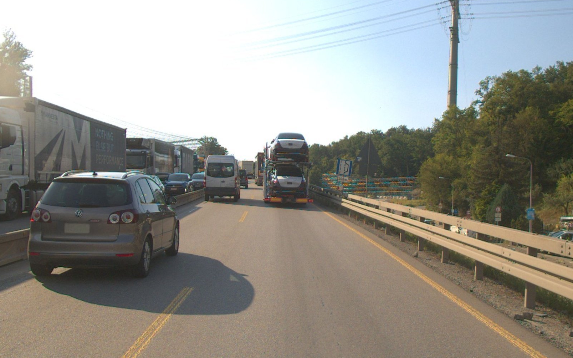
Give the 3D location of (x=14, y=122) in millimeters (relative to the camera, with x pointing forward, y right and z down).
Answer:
(19129, -8963, -1785)

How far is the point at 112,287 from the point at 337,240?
7.60m

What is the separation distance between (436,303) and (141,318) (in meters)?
3.65

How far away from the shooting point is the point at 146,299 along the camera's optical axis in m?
7.28

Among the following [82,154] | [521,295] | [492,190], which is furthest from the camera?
[492,190]

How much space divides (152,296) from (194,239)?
6854 mm

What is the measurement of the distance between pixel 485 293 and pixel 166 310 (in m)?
4.52

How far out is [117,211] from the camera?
783cm

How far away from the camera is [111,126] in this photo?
1202 inches

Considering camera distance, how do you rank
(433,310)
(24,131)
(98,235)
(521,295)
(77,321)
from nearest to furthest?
(77,321), (433,310), (98,235), (521,295), (24,131)

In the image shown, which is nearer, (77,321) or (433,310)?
(77,321)

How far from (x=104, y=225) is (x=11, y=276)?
1.44 m

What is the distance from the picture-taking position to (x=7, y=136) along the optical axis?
1814 centimetres

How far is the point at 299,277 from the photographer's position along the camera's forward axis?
903 centimetres

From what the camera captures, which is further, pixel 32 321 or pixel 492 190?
pixel 492 190

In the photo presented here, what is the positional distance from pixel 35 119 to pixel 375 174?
13048mm

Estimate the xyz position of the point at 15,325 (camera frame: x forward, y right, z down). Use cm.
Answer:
(600, -280, 144)

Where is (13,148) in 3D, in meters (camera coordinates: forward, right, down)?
(18.92, -8.89, -0.95)

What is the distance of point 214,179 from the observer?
32.8m

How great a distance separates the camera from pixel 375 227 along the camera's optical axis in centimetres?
1950

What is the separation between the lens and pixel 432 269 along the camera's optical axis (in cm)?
1018

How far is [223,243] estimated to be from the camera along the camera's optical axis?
13.7 m

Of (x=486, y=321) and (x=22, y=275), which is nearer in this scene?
(x=486, y=321)
